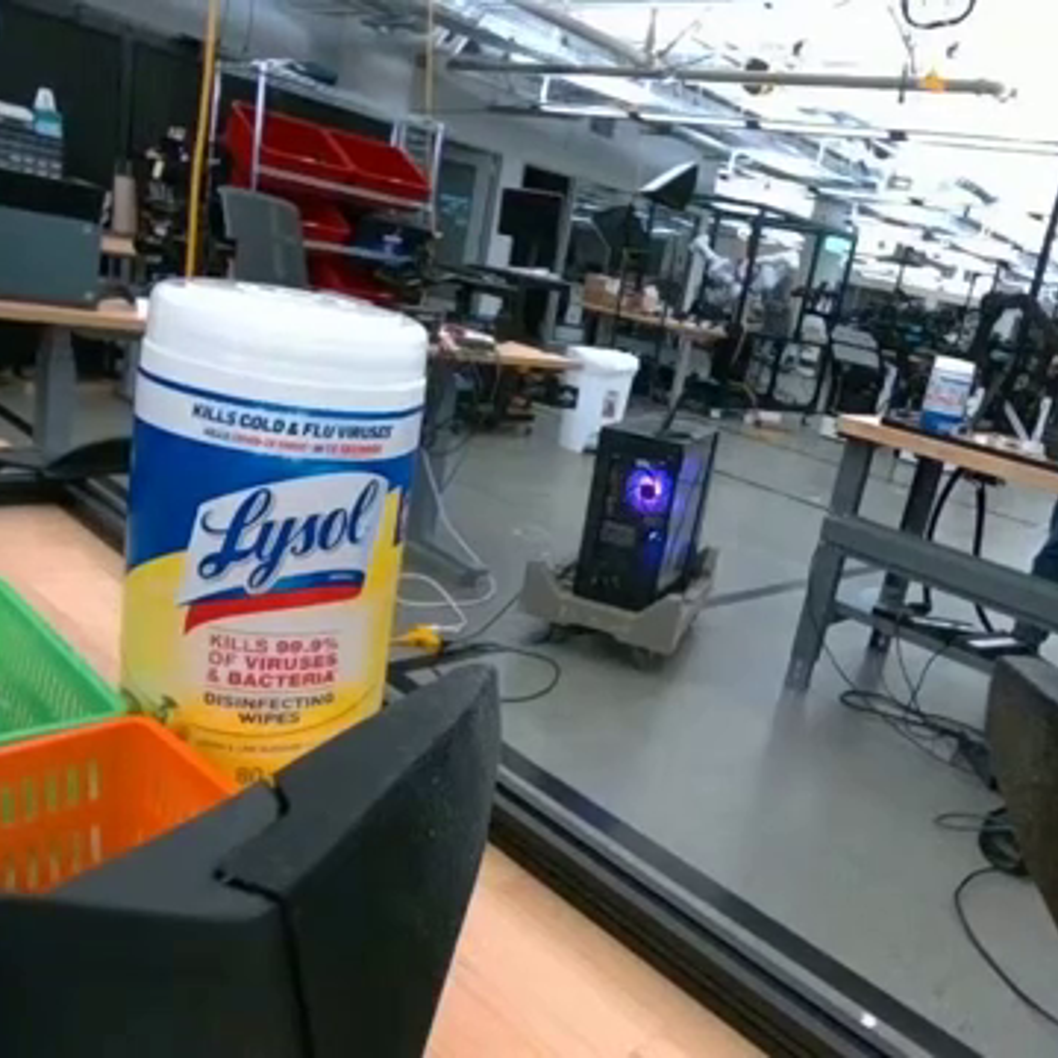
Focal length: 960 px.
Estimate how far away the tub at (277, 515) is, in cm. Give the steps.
True span ≈ 9.6 cm
Edge pixels: (132, 513), (397, 548)
Apparent span = sqrt((397 - 132)^2 + (548 - 513)^2) = 267 px
Distance = focal length * true span / apparent span = 960 * 9.6 / 267 = 34.5 cm
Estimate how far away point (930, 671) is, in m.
3.156
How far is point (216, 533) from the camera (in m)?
0.338
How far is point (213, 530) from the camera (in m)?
0.338
